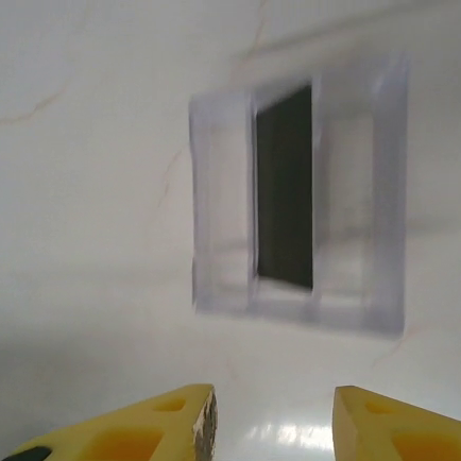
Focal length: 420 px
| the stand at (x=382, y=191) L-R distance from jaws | 0.06 m to the right |
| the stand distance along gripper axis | 0.14 m |
